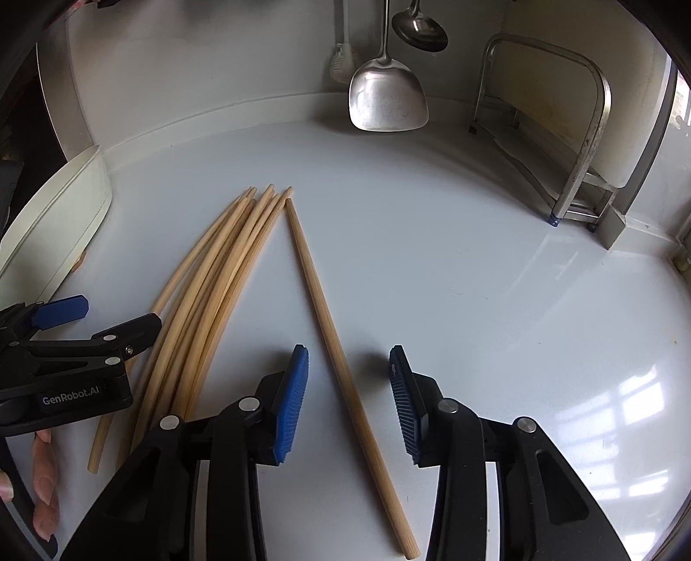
straight-line distance the single chopstick located at (338, 345) to point (524, 331) (m): 0.111
the white desk located at (477, 258) z distance from camera (m): 0.168
Euclidean distance the white desk located at (477, 258) to point (493, 213) (m): 0.065
lens-to-point (242, 208) distance (m): 0.192
the single chopstick located at (338, 345) range from camera (m): 0.131
additional distance point (490, 91) beyond point (443, 251) (m): 0.097
